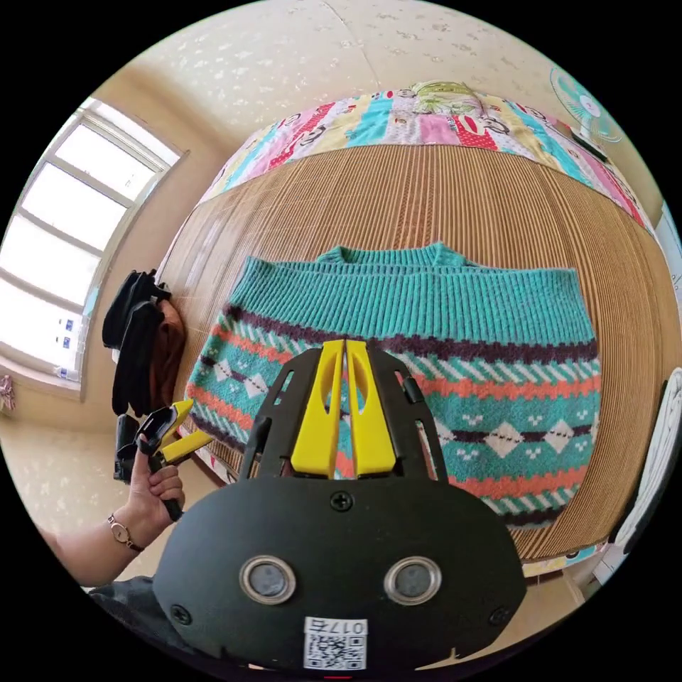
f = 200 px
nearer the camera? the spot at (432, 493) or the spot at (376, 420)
the spot at (432, 493)

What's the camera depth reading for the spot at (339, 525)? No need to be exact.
0.04 m

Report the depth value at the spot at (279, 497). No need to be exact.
0.04 m

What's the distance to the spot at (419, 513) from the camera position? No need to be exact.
0.04 m

